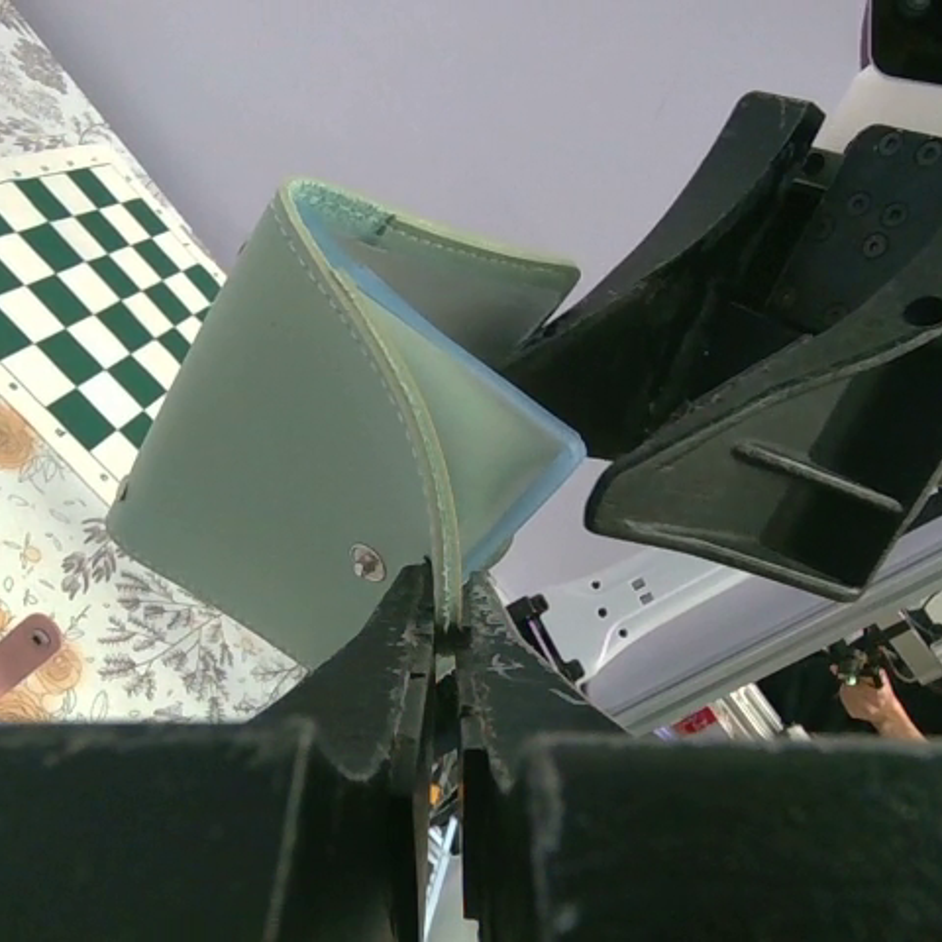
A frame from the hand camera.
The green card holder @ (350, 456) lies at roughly 137mm from the camera.
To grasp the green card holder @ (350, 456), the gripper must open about 64mm.
